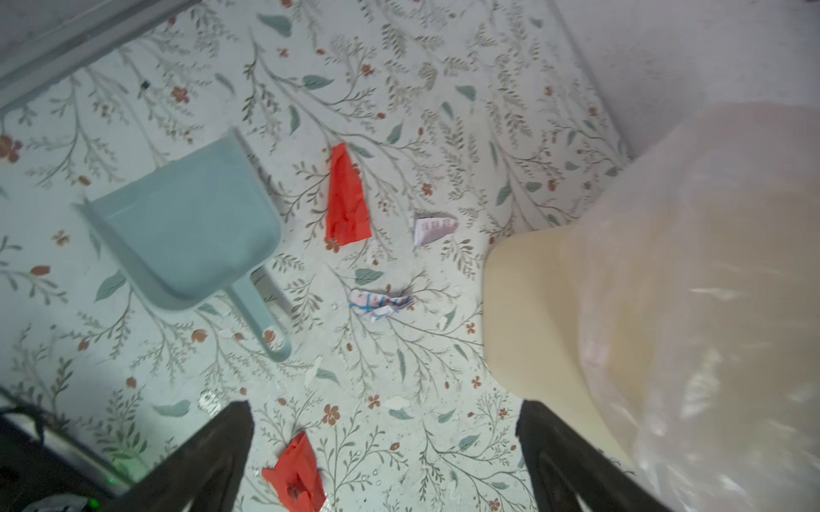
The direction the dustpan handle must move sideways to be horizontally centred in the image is right.
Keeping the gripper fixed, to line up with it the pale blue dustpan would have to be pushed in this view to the right.
